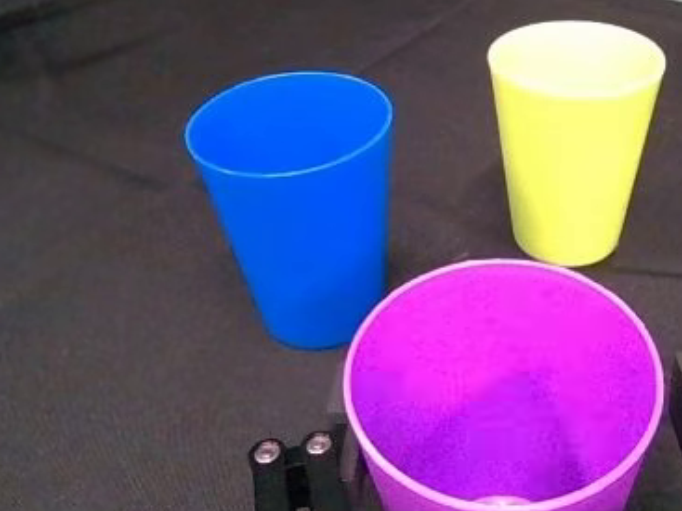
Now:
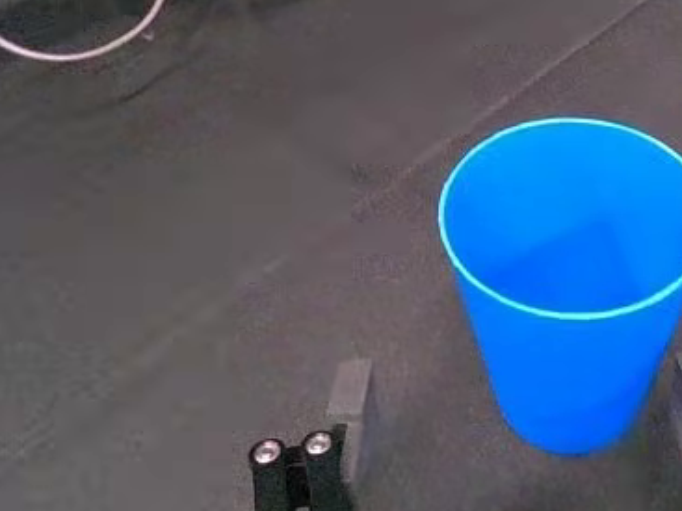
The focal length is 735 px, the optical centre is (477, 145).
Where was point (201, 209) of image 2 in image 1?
out of view
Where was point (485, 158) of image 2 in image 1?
[229, 104]
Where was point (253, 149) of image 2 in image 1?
[46, 174]
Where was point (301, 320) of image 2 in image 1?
[90, 292]
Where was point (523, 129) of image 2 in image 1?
[259, 82]
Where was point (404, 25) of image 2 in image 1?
[193, 73]
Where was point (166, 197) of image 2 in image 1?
out of view
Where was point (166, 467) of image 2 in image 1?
out of view
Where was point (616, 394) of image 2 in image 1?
[343, 272]
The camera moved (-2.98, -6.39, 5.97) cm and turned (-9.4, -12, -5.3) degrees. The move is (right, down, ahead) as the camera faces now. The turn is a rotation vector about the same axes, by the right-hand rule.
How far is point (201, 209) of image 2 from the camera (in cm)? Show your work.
Same point in image 1: out of view, so can't triangulate
Estimated depth ≈ 29.5 cm
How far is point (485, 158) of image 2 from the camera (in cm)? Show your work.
Same point in image 1: (229, 104)
Lens distortion: small
Corrected for the turn = (229, 104) rotated by (9.4, 12, 5.3) degrees = (398, -30)
Parallax in y = -30 − 158 = -188 px
Pixels from centre = -30 − 145 = -175 px
Depth = (focal length × move down − pixels from centre × move ahead) / parallax = (735 × (-6.39) − (-175) × 5.97) / (-188) = (-4696.65 − (-1044.75)) / (-188) = -3651.9 / (-188) = 19.4 cm
